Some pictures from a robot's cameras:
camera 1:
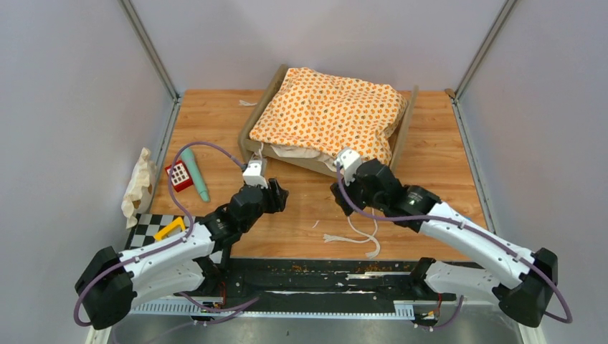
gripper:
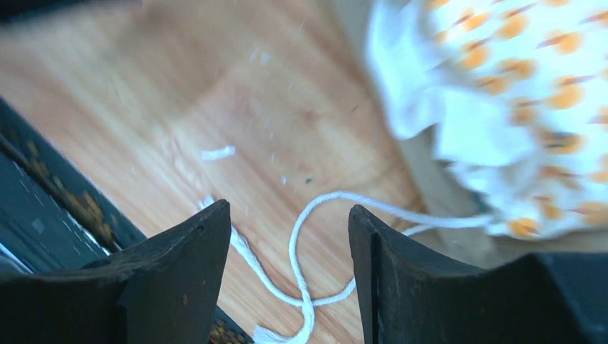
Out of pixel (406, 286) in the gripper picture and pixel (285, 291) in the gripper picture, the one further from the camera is pixel (285, 291) in the gripper picture.
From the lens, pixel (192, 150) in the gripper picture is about 31.0 cm away.
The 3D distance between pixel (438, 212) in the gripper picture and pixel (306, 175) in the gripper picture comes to 13.5 cm.
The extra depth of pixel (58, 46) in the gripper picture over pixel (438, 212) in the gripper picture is 8.0 cm.
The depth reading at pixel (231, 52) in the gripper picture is 31.3 cm.
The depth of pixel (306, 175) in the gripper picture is 31.6 cm.
